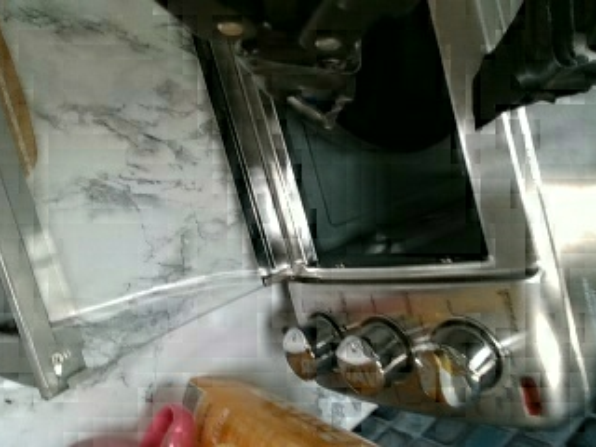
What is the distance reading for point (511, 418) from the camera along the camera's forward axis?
0.958 feet

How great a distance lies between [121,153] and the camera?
373 millimetres

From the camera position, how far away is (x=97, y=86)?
366mm

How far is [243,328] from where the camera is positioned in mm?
413

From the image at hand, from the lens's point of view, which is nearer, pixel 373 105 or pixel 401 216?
pixel 373 105

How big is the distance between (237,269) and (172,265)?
0.158 feet

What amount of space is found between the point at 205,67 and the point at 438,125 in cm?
15.8

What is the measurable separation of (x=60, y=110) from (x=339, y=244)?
0.206 m

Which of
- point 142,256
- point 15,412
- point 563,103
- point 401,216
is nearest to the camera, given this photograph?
point 563,103

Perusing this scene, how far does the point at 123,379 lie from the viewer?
0.369 m

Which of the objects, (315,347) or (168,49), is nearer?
(315,347)

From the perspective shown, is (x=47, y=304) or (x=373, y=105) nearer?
(x=47, y=304)

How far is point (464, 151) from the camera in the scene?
0.889ft

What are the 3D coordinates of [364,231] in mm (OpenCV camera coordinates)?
(50, 6, 434)

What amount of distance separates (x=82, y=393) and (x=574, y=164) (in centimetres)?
30.8

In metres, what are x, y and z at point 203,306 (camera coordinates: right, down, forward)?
(-0.065, 0.057, 0.398)

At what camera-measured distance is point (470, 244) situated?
0.317m

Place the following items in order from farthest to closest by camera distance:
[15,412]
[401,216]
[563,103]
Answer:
1. [401,216]
2. [15,412]
3. [563,103]

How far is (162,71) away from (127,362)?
0.193 m

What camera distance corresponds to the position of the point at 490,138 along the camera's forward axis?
264 millimetres

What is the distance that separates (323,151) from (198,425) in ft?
0.669

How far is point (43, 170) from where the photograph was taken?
348 millimetres

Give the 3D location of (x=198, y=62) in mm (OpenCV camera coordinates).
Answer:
(-70, -113, 403)
